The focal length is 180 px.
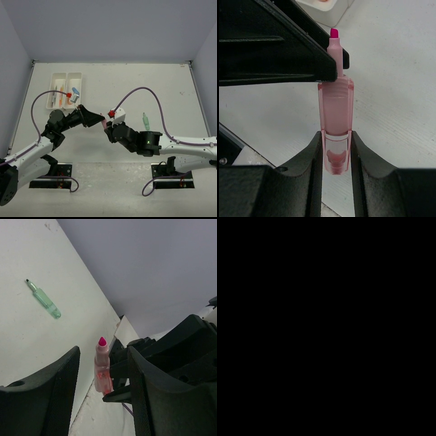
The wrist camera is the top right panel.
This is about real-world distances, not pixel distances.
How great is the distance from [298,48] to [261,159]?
0.301m

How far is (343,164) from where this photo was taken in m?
0.145

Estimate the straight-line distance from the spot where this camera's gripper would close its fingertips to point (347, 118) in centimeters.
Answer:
2.0

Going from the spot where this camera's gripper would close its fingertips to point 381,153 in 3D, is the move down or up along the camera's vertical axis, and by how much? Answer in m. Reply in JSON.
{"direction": "down", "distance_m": 0.058}

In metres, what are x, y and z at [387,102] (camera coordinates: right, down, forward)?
(0.111, -0.011, 0.322)

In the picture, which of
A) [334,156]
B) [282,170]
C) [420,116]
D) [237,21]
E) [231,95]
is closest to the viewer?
[282,170]

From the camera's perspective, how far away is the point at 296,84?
1.227 ft

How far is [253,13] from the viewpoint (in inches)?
3.78

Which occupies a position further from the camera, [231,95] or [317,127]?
[231,95]

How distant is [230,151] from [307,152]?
0.318 meters

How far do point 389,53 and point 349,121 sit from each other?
262 millimetres

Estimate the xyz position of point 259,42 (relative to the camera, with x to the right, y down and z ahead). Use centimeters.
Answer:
(-3.8, -3.6, 10.0)

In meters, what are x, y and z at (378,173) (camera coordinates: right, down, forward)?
(0.019, 0.025, 0.066)

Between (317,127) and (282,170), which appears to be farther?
(317,127)

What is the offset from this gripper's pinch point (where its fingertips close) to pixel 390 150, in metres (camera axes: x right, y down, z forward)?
(0.101, 0.053, 0.151)

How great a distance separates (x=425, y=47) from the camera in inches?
13.03

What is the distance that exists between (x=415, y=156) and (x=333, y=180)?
0.148m

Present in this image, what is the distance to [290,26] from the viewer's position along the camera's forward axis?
95 millimetres

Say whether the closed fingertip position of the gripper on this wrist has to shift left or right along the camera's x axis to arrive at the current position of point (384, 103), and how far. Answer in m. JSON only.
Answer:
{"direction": "right", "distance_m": 0.096}

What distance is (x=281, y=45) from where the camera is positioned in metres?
0.100

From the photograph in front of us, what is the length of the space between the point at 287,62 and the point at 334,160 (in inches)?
3.31

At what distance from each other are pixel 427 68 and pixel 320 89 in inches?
10.89

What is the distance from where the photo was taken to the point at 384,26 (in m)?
0.362

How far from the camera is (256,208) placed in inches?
1.39

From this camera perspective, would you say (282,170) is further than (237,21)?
No

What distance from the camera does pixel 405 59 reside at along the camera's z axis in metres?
0.335

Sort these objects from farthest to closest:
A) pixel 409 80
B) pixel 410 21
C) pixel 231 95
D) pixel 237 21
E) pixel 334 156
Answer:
pixel 231 95 → pixel 410 21 → pixel 409 80 → pixel 334 156 → pixel 237 21
